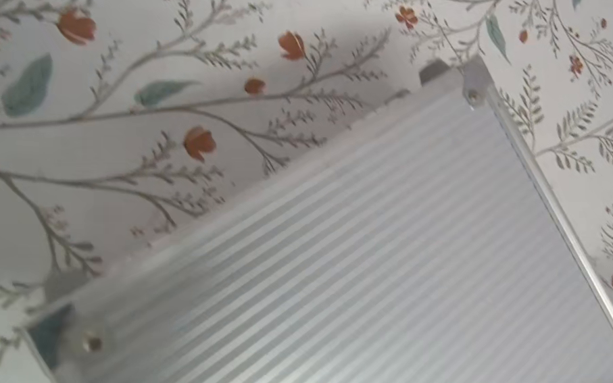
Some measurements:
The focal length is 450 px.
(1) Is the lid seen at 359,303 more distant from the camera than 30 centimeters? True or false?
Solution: False
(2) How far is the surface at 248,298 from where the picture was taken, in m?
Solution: 0.152 meters
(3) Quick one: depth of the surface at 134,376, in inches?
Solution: 5.4 inches
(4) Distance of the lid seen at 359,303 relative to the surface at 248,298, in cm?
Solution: 4.1 centimeters
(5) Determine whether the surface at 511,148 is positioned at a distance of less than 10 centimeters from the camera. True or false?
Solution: False
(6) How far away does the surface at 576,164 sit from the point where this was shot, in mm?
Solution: 301 millimeters
